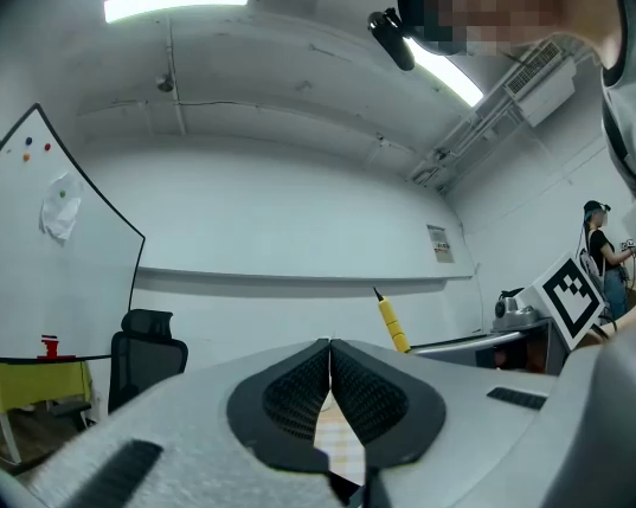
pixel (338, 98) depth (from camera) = 1.6 meters.
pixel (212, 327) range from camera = 1.2 meters.
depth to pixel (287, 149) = 1.9 meters.
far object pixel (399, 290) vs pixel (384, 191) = Pixel (384, 191).
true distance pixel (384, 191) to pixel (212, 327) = 2.4 meters.
